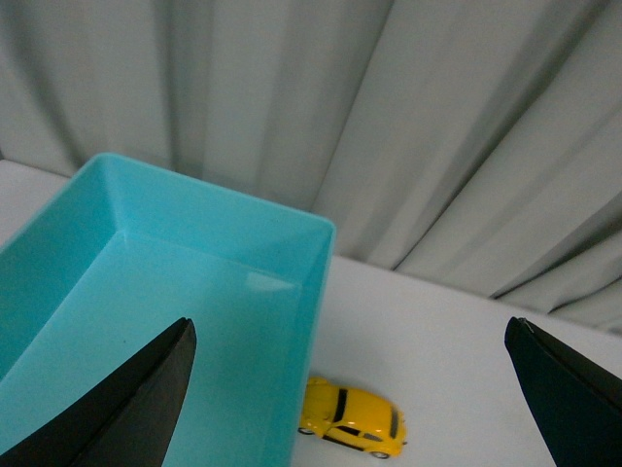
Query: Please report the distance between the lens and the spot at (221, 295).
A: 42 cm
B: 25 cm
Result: A
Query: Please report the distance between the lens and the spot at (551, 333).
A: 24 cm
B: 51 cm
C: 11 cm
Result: B
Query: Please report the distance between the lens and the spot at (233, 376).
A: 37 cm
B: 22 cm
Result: A
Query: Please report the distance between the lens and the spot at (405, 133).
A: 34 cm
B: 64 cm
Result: A
